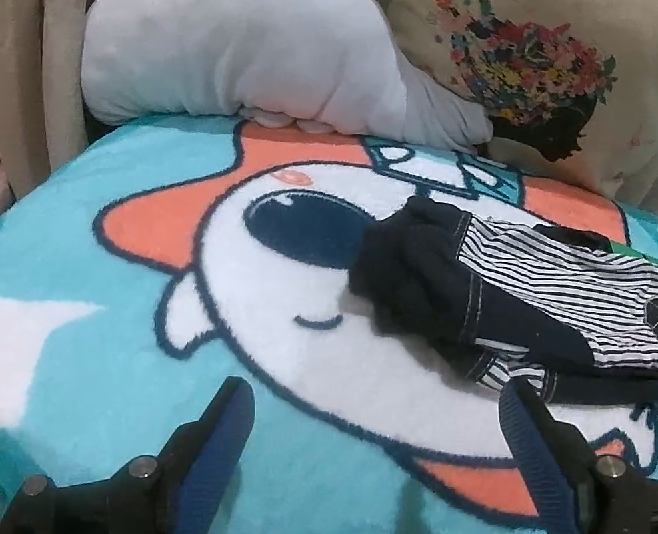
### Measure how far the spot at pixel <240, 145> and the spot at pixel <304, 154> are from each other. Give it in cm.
6.4 cm.

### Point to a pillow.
<567, 46>

